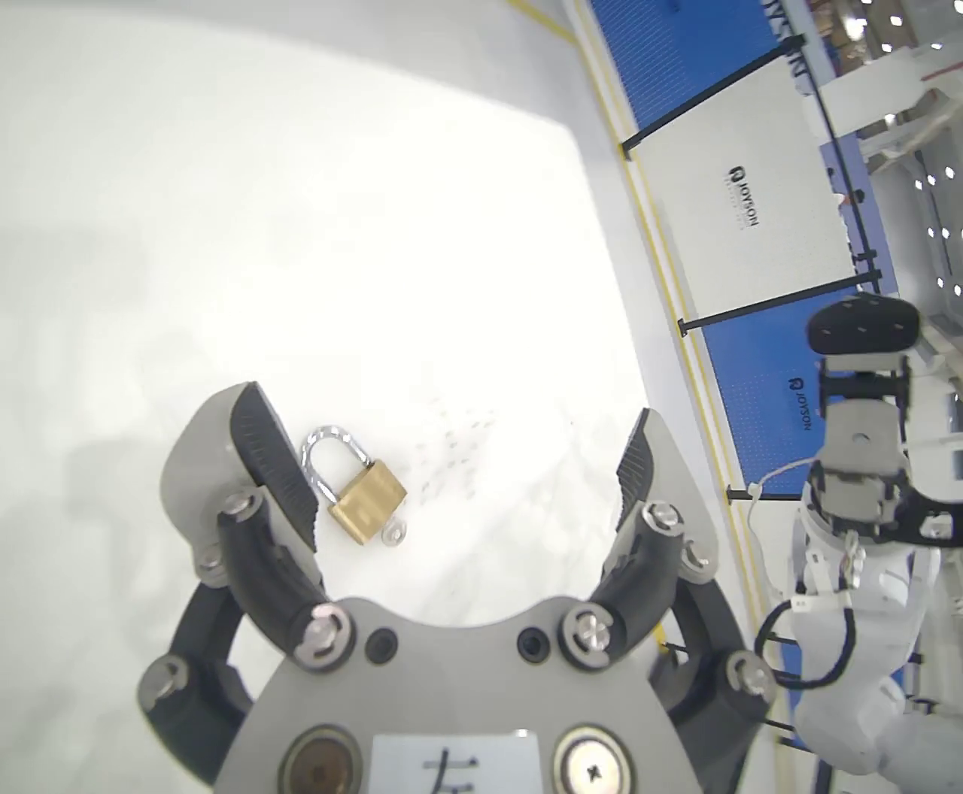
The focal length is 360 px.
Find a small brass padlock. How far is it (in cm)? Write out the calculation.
Pixel: (363, 508)
Edges: (306, 438), (388, 520)
Size in pixels = √((388 − 306)² + (520 − 438)²) = 116 px
Physical size ≈ 7.8 cm
Depth = focal length × physical size ÷ size in pixels = 360 × 7.8 ÷ 116 = 24.2 cm
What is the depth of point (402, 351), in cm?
27.9
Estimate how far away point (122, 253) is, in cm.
17.0
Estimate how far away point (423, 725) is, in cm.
6.3
